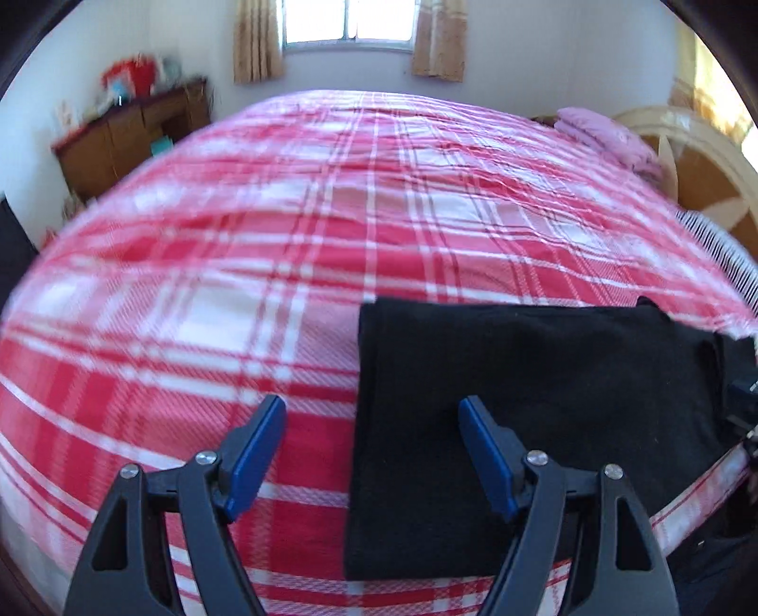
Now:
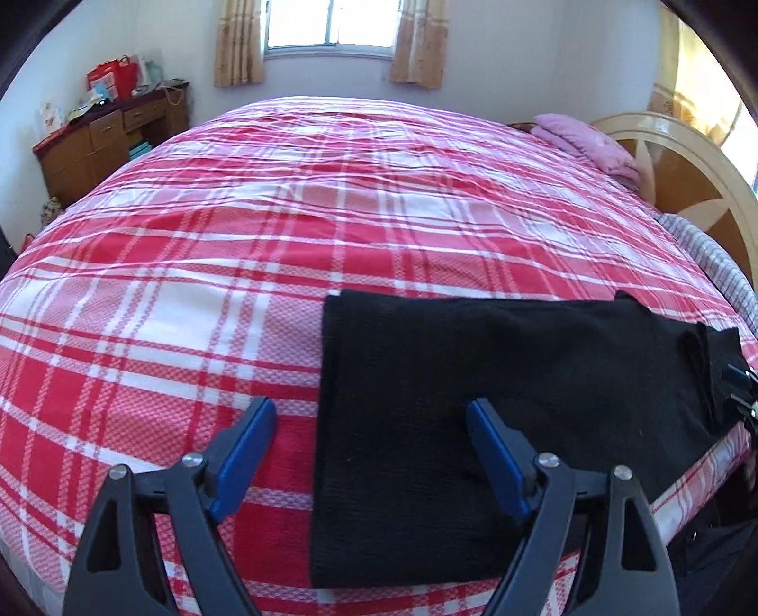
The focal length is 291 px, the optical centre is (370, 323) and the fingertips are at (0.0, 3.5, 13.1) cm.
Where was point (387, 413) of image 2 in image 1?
[421, 417]
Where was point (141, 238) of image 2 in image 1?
[171, 239]
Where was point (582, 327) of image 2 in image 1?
[605, 335]
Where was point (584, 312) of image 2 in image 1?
[607, 319]
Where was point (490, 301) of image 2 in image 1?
[518, 308]
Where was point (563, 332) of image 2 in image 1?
[587, 339]
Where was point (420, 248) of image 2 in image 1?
[450, 250]
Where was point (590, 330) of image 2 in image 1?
[612, 338]
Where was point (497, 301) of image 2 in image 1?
[525, 307]
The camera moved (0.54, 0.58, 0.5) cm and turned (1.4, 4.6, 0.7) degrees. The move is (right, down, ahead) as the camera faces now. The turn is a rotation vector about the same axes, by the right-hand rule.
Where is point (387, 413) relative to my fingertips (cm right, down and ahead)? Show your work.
In image 1: (421, 417)
Lens distortion: too large to triangulate
Depth ≈ 10.8 cm
Right of the camera ≈ 0.7 cm
Down from the camera ≈ 3.5 cm
From the fingertips = (right, down, depth) - fingertips = (0.7, 3.5, 10.8) - (0.0, 3.5, 13.1) = (0.7, 0.0, -2.3) cm
Is that point where the fingertips would close? yes
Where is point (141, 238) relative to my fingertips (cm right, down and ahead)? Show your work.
In image 1: (171, 239)
Lens distortion: too large to triangulate
Depth ≈ 16.4 cm
Right of the camera ≈ -17.5 cm
Down from the camera ≈ -6.5 cm
From the fingertips = (right, down, depth) - fingertips = (-17.5, -6.5, 16.4) - (0.0, 3.5, 13.1) = (-17.5, -10.0, 3.3) cm
Is that point where the fingertips would close? no
